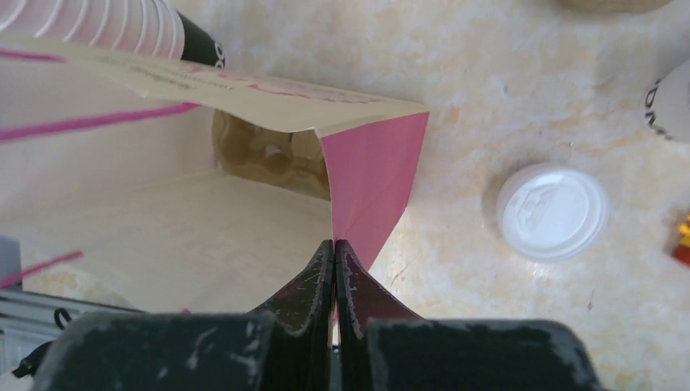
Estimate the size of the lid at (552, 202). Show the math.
Actual size ≈ 9.4 cm
Endpoints: (552, 164), (552, 261)
Size in the image = 261 − 164 = 97 px
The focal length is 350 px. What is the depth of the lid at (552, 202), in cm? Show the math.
Depth = focal length × actual size ÷ size in the image = 350 × 9.4 ÷ 97 = 33.9 cm
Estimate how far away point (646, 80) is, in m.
0.324
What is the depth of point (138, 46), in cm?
30.4
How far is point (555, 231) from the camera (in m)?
0.334
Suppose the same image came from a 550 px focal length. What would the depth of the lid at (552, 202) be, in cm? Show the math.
Depth = focal length × actual size ÷ size in the image = 550 × 9.4 ÷ 97 = 53.3 cm
